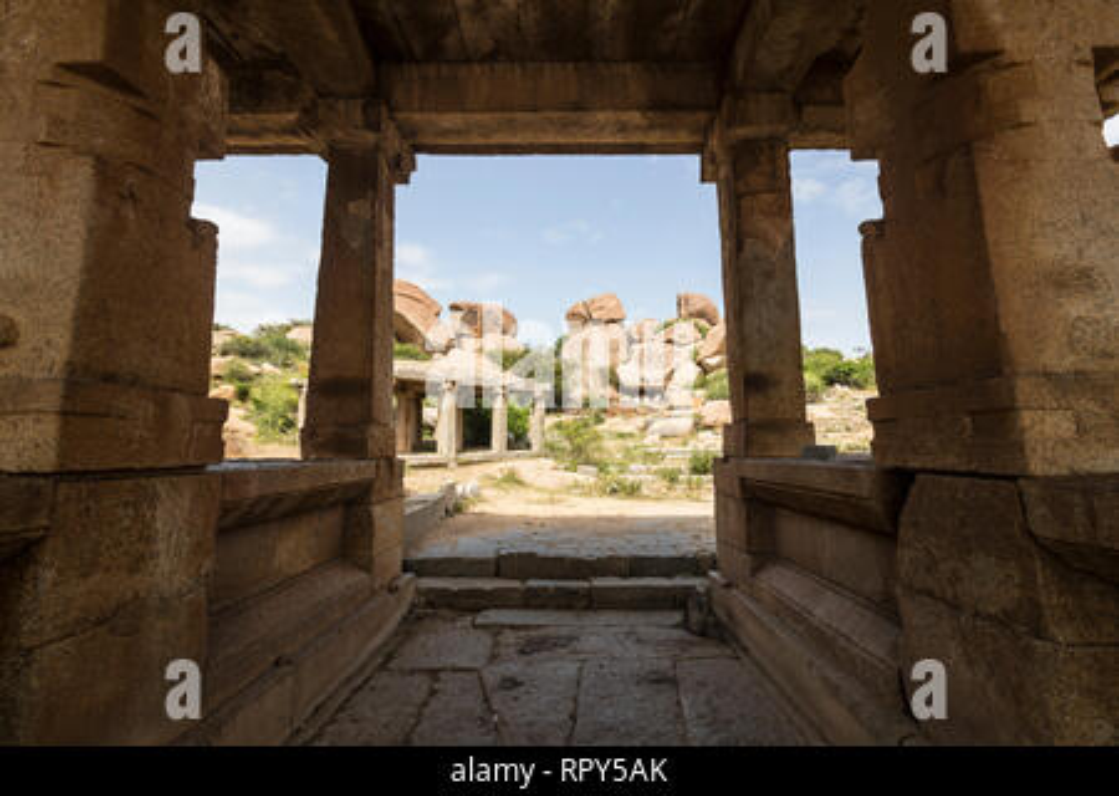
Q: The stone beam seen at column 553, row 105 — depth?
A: It's 3.76 metres away.
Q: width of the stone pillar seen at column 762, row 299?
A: Around 0.46 metres, I'd say.
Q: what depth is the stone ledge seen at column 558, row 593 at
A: The camera is 3.79 metres from the stone ledge seen at column 558, row 593.
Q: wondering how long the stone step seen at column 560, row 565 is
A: Probably 2.24 metres.
